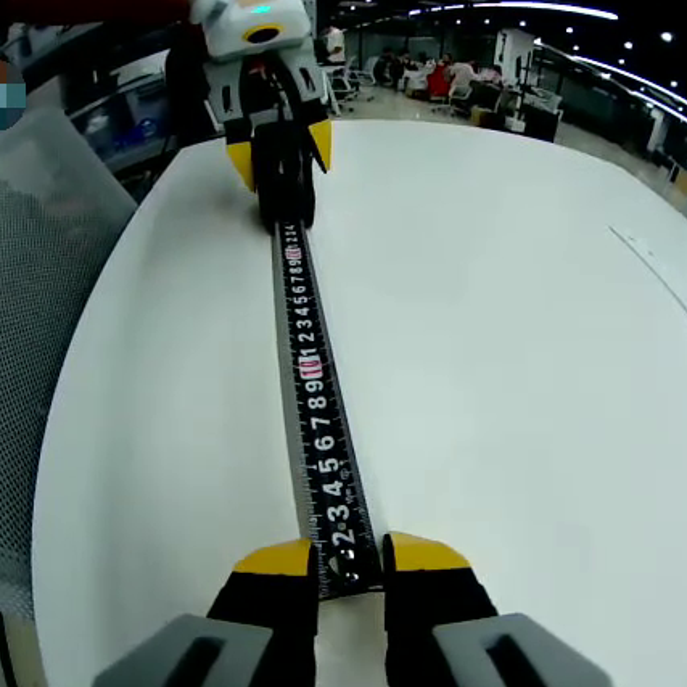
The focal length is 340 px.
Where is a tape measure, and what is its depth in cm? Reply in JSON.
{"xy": [327, 483], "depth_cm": 13.0}
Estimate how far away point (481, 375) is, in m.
0.179
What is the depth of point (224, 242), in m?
0.254
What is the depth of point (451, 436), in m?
0.158
